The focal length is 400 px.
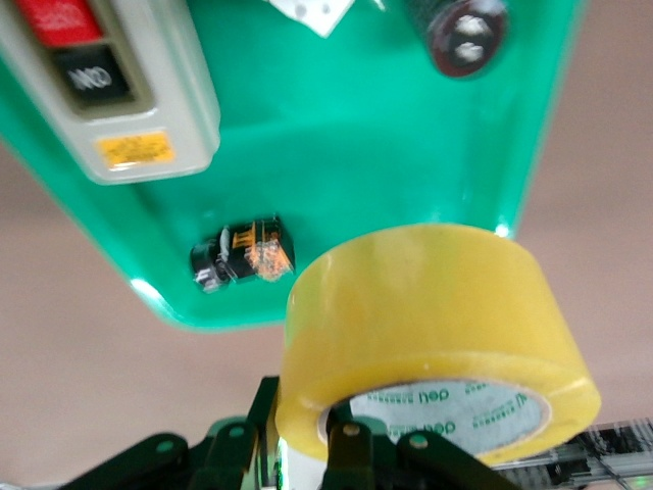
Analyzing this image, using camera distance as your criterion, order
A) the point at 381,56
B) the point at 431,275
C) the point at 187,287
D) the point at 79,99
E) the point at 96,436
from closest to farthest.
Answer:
the point at 431,275
the point at 79,99
the point at 381,56
the point at 187,287
the point at 96,436

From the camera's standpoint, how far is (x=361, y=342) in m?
0.11

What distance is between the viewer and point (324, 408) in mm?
120

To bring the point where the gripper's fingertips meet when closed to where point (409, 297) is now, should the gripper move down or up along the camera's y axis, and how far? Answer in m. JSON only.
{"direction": "up", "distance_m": 0.049}

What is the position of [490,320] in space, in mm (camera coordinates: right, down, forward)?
(43, 19, 105)

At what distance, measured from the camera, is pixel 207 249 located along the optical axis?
0.885 ft

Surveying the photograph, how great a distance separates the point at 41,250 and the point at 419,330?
29.5 centimetres

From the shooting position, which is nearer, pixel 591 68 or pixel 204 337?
pixel 591 68

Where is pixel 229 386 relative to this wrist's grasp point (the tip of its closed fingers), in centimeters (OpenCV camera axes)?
(-11.2, 10.4, 31.5)

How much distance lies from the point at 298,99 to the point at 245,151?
4.6 centimetres

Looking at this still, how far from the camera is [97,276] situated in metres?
0.31

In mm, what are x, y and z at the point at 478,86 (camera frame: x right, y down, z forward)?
(80, -88, 212)

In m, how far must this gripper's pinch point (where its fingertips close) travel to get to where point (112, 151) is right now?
0.13

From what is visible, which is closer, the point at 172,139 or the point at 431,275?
the point at 431,275

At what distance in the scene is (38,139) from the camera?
18.8cm

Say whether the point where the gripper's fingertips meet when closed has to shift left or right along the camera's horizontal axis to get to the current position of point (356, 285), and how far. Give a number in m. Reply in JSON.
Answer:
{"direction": "right", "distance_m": 0.018}

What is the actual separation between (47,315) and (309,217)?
25.6cm

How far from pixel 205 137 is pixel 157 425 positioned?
1.732 feet

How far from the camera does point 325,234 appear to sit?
29.1cm

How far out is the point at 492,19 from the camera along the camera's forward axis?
0.459 feet

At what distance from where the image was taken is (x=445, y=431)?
0.17 metres

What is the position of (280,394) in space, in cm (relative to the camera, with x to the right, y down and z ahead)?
(-1.6, 4.6, 12.6)

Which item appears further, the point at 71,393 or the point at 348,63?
the point at 71,393

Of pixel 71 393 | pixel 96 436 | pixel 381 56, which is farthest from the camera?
pixel 96 436

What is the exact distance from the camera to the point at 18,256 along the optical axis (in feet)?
0.94

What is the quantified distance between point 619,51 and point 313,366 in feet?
0.74

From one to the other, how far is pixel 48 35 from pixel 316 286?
125mm
